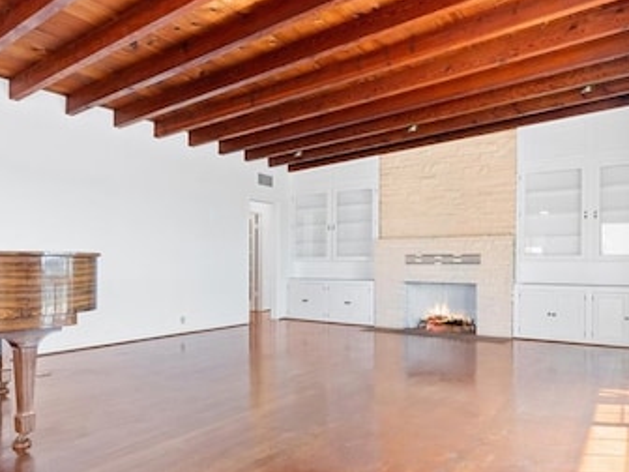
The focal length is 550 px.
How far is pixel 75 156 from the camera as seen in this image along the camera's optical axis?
617 centimetres

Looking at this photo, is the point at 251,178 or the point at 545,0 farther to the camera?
the point at 251,178

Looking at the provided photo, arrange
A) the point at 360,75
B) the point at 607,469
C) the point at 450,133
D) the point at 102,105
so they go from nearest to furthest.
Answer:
the point at 607,469 → the point at 360,75 → the point at 102,105 → the point at 450,133

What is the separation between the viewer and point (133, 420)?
3.43m

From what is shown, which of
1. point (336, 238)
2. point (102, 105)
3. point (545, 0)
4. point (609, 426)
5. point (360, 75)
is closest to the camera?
point (609, 426)

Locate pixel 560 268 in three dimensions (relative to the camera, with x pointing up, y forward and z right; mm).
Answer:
(-437, 7350, 3137)

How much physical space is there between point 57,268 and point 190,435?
4.08 ft

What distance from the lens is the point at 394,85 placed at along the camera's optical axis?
572 cm

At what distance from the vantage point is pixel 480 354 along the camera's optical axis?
6090 mm

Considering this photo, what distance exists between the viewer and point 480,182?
784cm

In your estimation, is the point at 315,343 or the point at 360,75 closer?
the point at 360,75

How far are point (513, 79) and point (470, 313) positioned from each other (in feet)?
12.4

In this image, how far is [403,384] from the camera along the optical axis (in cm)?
455

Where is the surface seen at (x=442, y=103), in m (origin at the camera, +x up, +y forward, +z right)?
(1.55, 6.75, 1.50)

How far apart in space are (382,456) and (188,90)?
14.2 ft

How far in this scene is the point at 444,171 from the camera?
319 inches

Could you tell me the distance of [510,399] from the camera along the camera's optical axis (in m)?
4.16

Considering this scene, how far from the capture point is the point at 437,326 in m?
8.15

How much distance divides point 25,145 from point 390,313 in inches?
213

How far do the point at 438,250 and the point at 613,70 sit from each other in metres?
3.13

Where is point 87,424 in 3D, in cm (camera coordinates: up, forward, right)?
(-120, 333, -145)

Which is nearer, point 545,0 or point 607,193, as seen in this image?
point 545,0

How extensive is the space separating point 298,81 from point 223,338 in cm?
341
